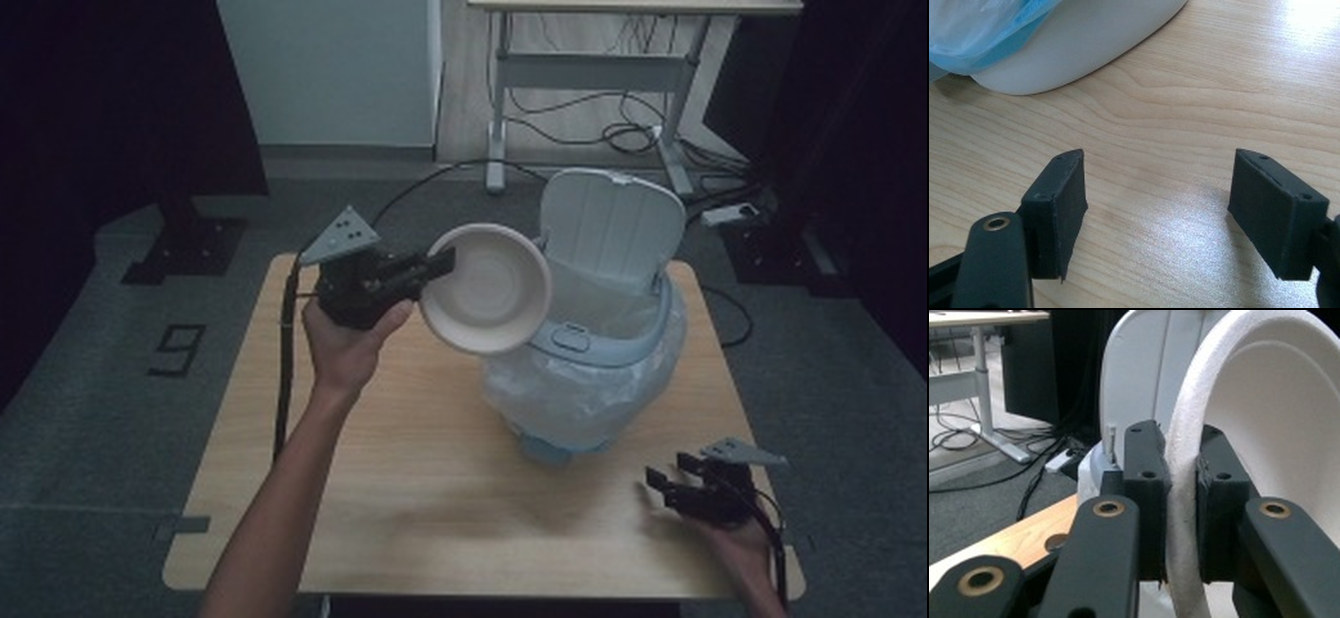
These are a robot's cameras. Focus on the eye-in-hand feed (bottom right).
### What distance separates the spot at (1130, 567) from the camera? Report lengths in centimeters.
Around 6.1 cm.

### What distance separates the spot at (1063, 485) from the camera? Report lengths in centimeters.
Around 178.4 cm.

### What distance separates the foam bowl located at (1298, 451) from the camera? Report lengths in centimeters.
Around 19.6 cm.

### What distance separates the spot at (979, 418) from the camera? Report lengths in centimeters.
Around 225.2 cm.

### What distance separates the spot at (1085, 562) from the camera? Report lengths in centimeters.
Around 6.2 cm.

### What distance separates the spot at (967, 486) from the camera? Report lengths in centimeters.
Around 169.2 cm.

